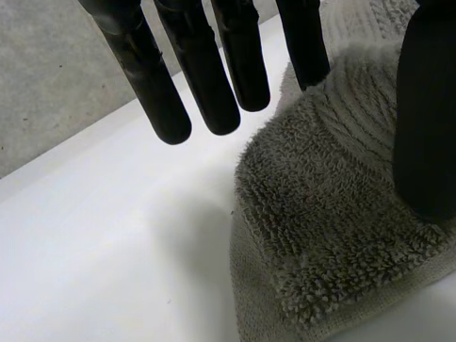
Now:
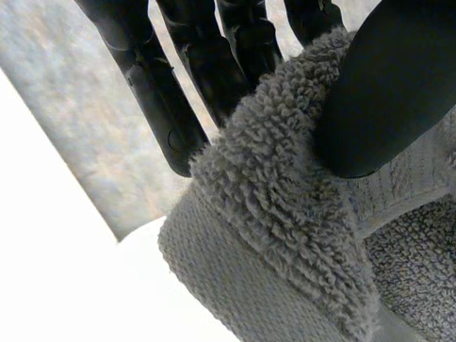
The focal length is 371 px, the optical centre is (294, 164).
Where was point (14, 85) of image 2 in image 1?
out of view
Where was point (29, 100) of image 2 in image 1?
out of view
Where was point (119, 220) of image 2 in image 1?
out of view
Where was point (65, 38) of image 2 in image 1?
out of view
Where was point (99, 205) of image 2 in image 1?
out of view
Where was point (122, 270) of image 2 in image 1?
out of view
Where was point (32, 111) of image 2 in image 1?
out of view
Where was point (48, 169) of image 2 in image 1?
out of view
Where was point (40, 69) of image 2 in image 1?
out of view
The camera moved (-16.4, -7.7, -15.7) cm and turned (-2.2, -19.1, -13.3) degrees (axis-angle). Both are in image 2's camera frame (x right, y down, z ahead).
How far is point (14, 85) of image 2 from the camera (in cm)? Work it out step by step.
Match in image 1: out of view, so can't triangulate
Depth ≈ 60.9 cm
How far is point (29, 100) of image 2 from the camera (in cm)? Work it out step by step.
Match in image 1: out of view, so can't triangulate
Depth ≈ 62.1 cm
